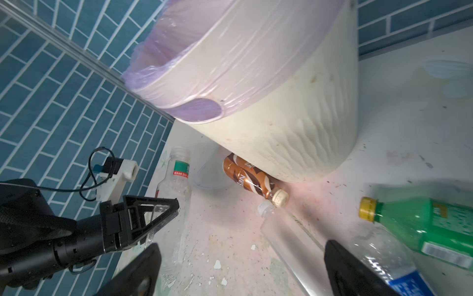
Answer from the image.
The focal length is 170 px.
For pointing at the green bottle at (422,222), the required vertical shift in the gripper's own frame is down.
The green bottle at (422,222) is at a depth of 7.3 inches.
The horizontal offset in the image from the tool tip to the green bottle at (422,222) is 8.1 inches to the right.
